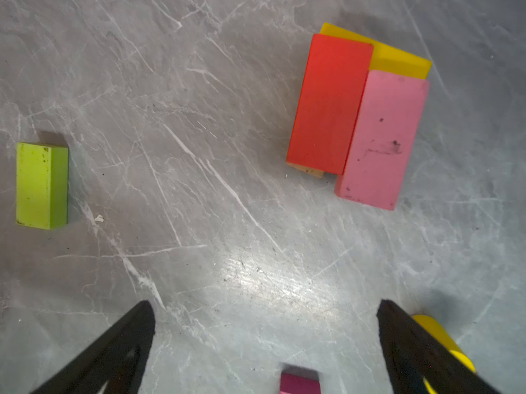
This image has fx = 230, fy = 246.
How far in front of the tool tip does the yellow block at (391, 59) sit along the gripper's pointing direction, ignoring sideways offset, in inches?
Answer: 2.9 inches.
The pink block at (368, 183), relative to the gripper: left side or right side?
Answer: Right.
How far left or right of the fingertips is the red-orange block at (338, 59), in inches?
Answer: Right 1.5 inches.
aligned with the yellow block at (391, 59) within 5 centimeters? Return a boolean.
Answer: False
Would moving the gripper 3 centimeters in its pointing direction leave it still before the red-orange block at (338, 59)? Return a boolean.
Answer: True
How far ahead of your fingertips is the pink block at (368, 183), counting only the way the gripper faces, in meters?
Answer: 0.042 meters.
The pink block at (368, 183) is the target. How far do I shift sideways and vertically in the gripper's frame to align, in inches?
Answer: Right 2.1 inches, up 1.3 inches.
